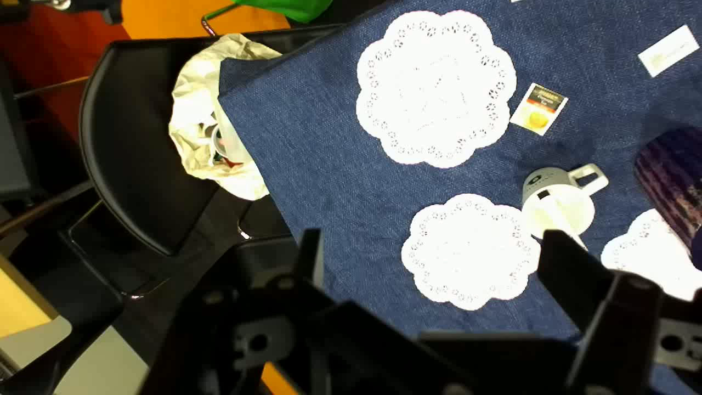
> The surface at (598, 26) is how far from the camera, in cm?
It's roughly 53cm from the lens.
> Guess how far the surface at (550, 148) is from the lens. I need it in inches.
The camera is 25in from the surface at (550, 148).
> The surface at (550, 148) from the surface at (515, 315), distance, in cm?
Around 35cm.
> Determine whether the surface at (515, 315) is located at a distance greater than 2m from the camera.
No
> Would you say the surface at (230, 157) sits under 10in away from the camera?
No
